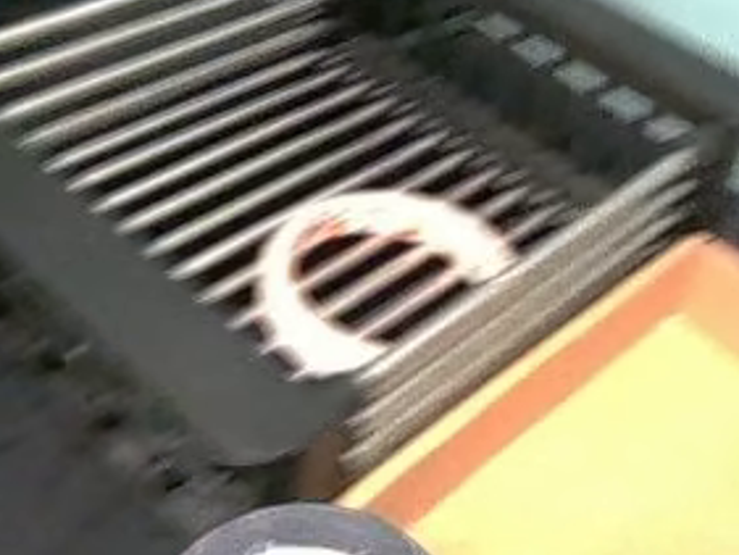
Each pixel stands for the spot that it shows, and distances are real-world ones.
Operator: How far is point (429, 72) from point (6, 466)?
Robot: About 263 millimetres.
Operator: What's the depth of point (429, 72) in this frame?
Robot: About 485 millimetres.
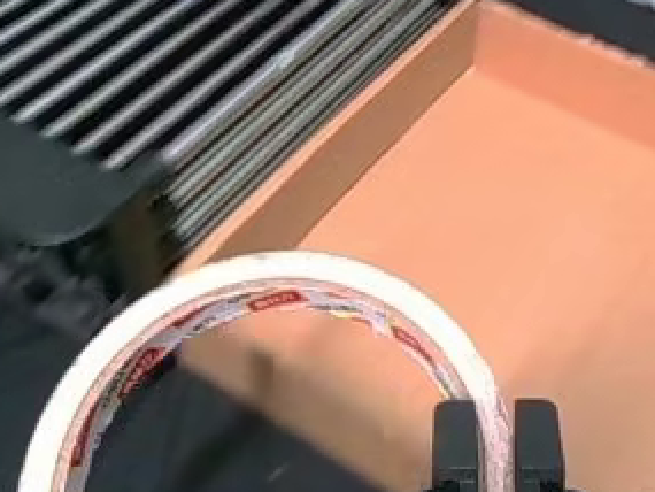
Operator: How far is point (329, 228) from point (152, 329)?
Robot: About 168 millimetres.
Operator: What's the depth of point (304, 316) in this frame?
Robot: About 332 millimetres.
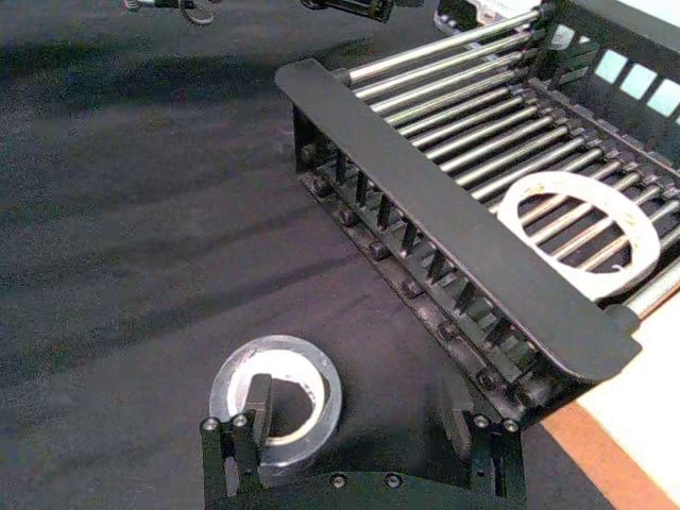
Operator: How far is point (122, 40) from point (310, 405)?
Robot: About 409 millimetres.
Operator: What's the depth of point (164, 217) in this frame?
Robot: About 279 millimetres.
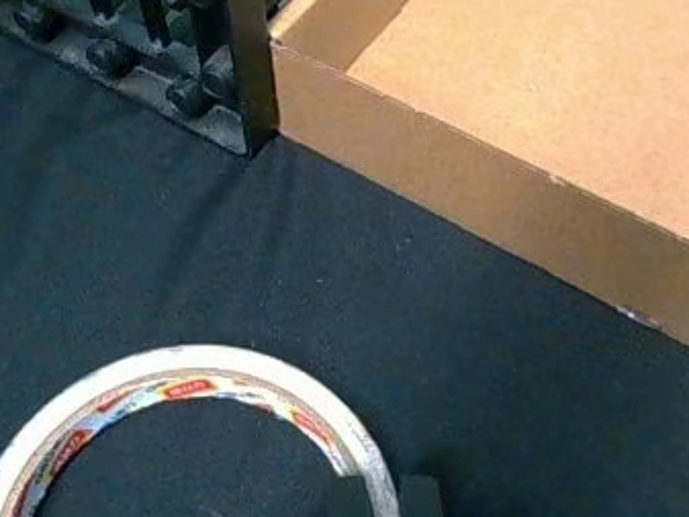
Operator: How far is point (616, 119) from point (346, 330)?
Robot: About 109 millimetres.
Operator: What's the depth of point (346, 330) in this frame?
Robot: About 208 millimetres.
